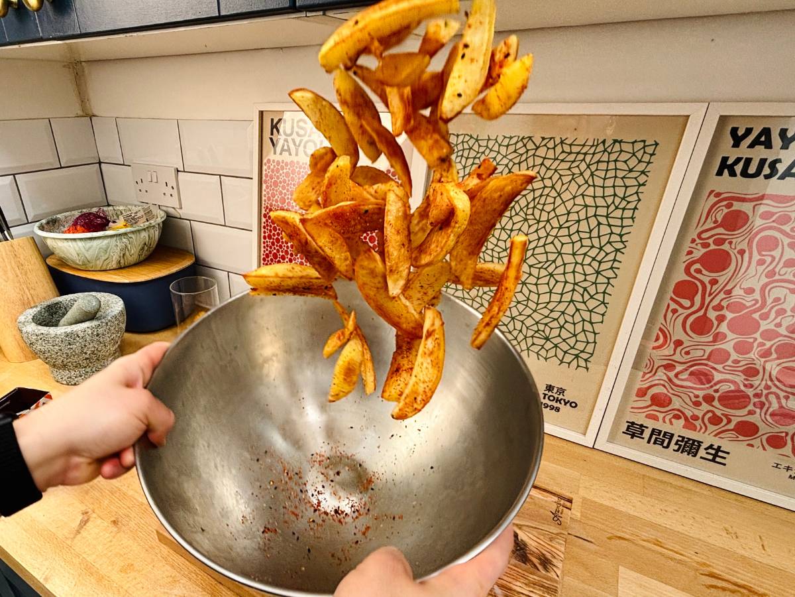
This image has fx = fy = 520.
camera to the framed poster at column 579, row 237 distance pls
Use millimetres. Maybe 672 millimeters.
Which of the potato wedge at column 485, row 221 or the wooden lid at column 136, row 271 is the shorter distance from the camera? It looks like the potato wedge is nearer.
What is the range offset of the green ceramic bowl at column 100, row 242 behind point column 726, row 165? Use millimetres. It's 264 millimeters deeper.
